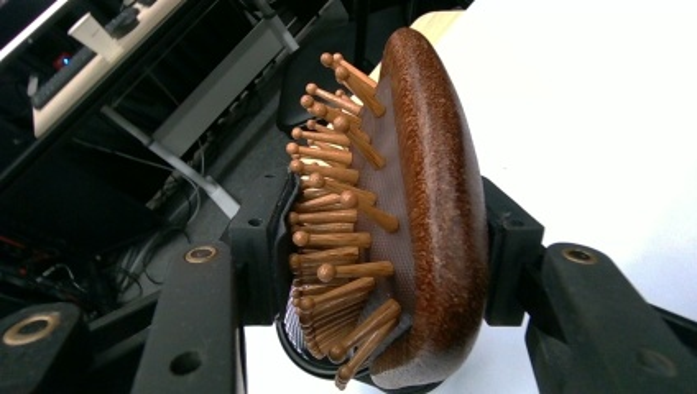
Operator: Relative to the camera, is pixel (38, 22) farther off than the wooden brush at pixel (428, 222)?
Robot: Yes.
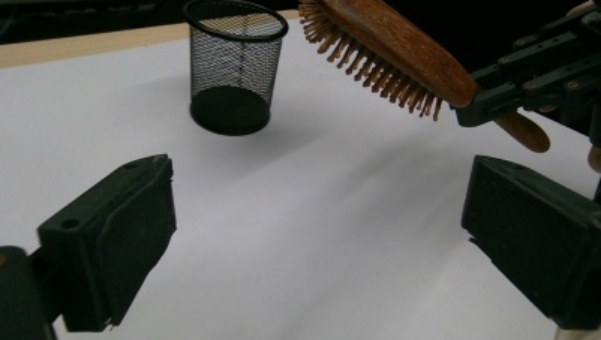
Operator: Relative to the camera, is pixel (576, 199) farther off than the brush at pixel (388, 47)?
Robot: No.
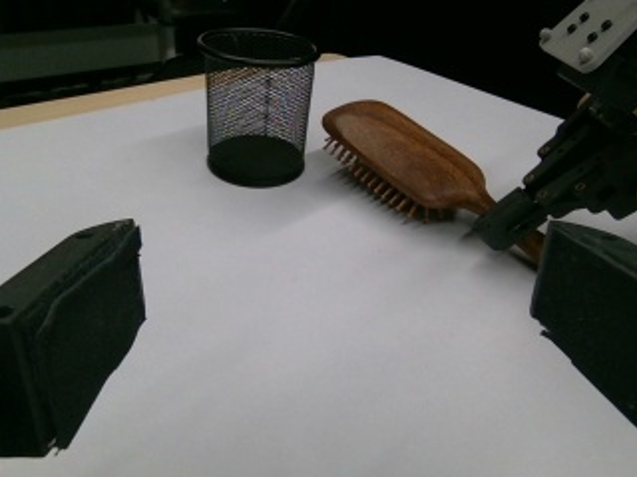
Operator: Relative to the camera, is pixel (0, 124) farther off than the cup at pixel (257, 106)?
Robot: Yes.
